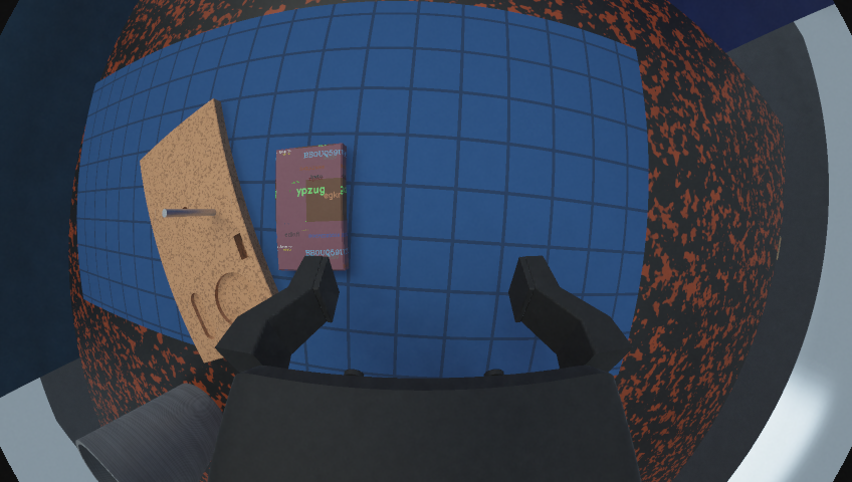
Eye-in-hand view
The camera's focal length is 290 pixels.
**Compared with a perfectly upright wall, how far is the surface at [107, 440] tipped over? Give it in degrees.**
6

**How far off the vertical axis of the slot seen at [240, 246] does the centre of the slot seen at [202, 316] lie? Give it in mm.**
62

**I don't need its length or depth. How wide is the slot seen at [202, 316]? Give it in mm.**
11

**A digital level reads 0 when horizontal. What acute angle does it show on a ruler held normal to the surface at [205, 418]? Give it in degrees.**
6

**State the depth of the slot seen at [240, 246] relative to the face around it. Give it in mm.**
7

